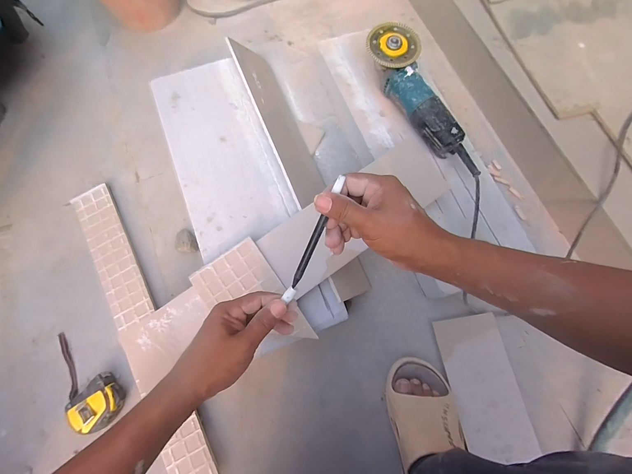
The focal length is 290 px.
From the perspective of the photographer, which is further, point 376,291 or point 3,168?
point 3,168

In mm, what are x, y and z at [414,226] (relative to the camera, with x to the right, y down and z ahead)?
(87, -9, 256)

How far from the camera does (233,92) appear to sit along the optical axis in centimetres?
60.1

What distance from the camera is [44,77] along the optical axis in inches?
27.73

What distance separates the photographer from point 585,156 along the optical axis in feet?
1.76

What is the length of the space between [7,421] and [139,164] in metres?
0.51

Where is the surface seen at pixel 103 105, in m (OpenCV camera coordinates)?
(-0.503, -0.312, 0.684)

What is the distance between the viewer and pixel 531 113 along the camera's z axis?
57.4cm

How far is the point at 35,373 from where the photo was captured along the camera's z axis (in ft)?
1.69

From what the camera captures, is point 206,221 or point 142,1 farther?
point 142,1

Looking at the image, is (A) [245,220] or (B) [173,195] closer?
(A) [245,220]

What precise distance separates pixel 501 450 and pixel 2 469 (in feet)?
2.67

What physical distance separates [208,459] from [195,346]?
0.970ft

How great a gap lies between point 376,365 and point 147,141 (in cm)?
67.9

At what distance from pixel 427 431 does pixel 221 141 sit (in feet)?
1.99

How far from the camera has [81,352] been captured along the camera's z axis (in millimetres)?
512

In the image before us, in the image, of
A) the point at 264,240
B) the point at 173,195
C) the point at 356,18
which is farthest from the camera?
the point at 356,18

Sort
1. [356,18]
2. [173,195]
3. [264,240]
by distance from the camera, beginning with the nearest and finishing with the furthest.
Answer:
[264,240] < [173,195] < [356,18]

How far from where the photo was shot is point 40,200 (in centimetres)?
59.2

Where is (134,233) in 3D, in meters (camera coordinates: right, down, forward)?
(-0.368, -0.006, 0.585)

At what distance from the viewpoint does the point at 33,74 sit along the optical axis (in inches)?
27.65

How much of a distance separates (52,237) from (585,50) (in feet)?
3.73

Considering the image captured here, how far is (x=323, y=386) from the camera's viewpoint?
0.52m
